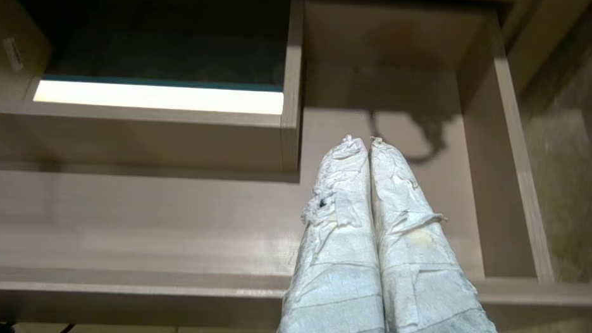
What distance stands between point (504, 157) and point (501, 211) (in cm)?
6.3

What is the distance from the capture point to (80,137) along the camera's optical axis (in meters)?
0.489

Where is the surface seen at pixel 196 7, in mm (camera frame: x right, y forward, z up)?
(-169, 724, 274)

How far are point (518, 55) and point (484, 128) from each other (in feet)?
0.406

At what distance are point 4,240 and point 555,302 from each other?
1.922 feet

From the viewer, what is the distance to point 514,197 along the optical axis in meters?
0.423

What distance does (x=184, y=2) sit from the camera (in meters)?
0.729

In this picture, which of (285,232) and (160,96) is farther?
(160,96)

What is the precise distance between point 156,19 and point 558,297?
697 mm

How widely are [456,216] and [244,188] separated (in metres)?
0.278

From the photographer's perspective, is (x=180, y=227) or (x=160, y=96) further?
(x=160, y=96)

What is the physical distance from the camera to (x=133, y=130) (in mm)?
470

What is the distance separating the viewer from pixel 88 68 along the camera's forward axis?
2.179 feet

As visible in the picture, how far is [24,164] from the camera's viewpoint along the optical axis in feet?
1.813

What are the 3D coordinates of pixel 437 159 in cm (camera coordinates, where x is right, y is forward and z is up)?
(19.8, 55.1, 0.9)

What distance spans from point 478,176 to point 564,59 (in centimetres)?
19.9

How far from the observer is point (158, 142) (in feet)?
1.608

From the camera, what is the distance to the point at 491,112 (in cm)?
48.7

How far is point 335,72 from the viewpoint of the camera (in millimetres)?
623

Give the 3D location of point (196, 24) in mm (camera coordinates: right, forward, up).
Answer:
(-165, 707, 239)
